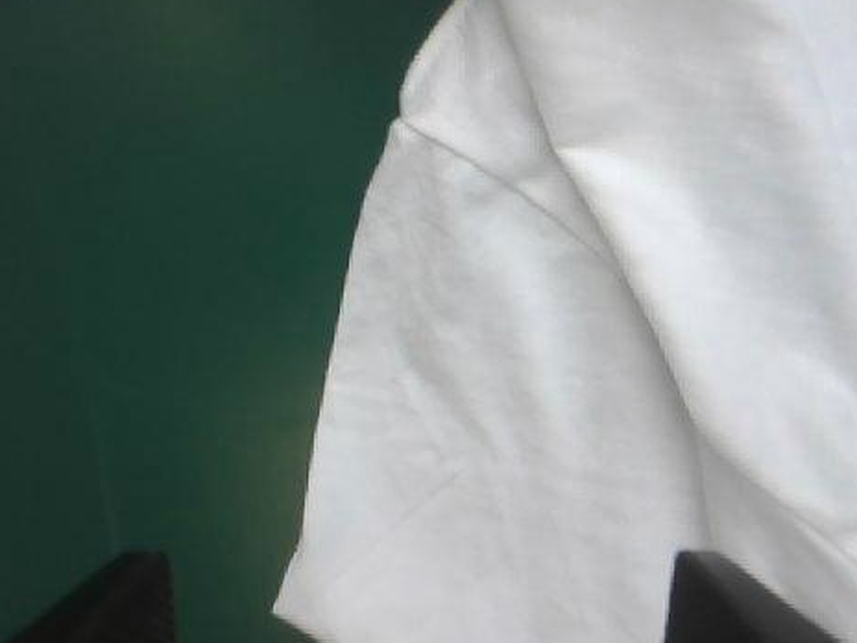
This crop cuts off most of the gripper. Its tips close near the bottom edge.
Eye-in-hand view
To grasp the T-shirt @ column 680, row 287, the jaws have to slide right.
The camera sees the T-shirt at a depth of 9 inches.
